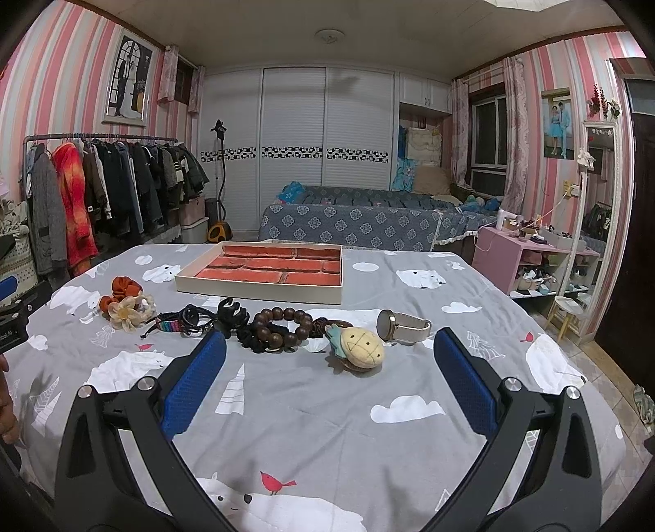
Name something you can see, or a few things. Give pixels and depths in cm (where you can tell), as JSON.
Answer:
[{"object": "watch", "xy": [403, 325]}, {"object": "plush pineapple charm", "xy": [360, 348], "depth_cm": 26.8}, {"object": "brown bead bracelet", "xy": [283, 323]}, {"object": "black hair tie", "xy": [256, 341]}]

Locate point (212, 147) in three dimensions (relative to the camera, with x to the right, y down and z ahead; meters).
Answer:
(-1.730, -1.707, 3.276)

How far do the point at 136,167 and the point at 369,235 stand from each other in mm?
1889

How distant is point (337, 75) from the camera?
2.979m

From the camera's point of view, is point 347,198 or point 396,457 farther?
point 347,198

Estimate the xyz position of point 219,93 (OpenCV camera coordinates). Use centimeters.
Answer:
(-162.7, -253.4, 296.1)

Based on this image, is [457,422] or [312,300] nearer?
[457,422]

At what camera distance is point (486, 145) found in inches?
106.74

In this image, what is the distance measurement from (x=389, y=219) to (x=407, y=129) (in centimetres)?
253.6

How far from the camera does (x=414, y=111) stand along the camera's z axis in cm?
331.9

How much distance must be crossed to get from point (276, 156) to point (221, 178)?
863 mm

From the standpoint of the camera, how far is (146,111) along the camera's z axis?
189.9cm

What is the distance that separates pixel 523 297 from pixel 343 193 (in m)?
2.620

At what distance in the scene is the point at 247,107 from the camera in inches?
121.93

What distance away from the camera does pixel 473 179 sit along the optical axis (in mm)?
3144

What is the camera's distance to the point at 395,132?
331.1 centimetres

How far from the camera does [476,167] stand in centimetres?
301.1

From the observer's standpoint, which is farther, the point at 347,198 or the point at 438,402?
the point at 347,198
